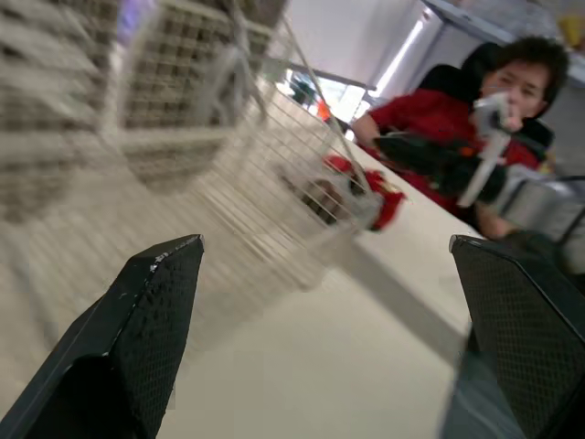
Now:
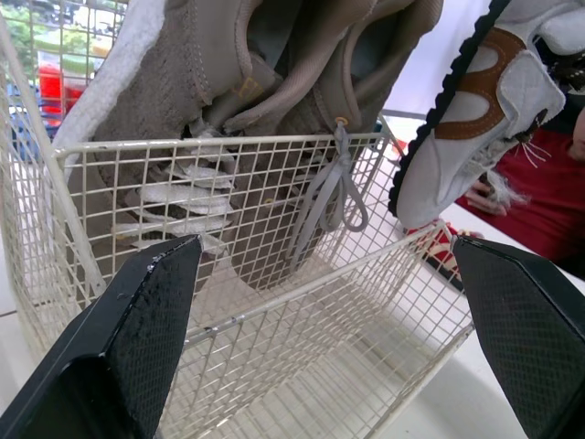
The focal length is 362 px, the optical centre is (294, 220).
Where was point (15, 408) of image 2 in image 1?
on the gripper
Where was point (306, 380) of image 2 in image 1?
[210, 293]
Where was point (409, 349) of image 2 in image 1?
[314, 272]
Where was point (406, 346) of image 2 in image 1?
[310, 269]
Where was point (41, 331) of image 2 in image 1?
out of view
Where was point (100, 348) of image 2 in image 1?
on the gripper
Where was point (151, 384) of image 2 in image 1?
on the gripper
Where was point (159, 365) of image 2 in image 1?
on the gripper
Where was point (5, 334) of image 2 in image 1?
out of view
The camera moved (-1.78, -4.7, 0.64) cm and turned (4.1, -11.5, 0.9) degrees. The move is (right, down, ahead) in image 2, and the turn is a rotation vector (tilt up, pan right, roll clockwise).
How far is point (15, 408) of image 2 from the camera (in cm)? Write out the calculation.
Same point in image 1: it moves with the camera, so can't triangulate
Depth by eye ≈ 5.3 cm
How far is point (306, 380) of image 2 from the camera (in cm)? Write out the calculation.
Same point in image 1: (210, 293)
Lens distortion: small
Without the rotation = (210, 293) rotated by (-4.1, 11.5, -0.9) degrees = (285, 319)
Shift in y = 319 - 380 = -61 px
Pixels from centre = 319 - 220 = 99 px
Depth = (focal length * move down - pixels from centre * move ahead) / shift = (362 * (-4.7) - 99 * 0.64) / (-61) = (-1701.4 - 63.36) / (-61) = -1764.76 / (-61) = 28.9 cm
